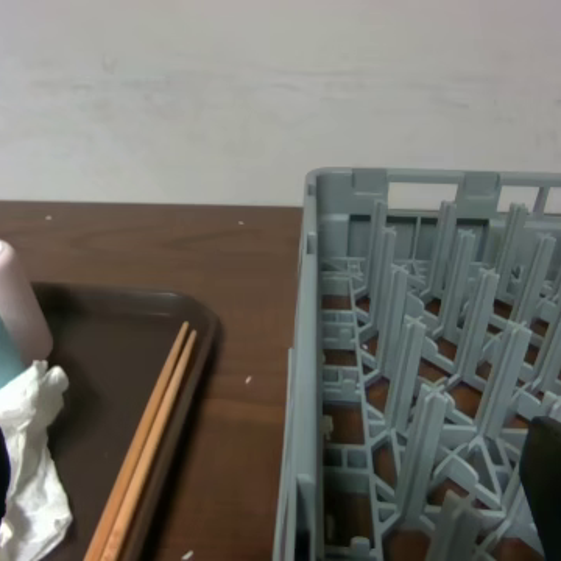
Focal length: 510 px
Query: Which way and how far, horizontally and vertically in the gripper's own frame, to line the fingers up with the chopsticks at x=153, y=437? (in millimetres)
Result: 66 millimetres left; 134 millimetres down.
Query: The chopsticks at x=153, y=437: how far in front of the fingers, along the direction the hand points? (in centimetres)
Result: Roughly 15.6 centimetres.
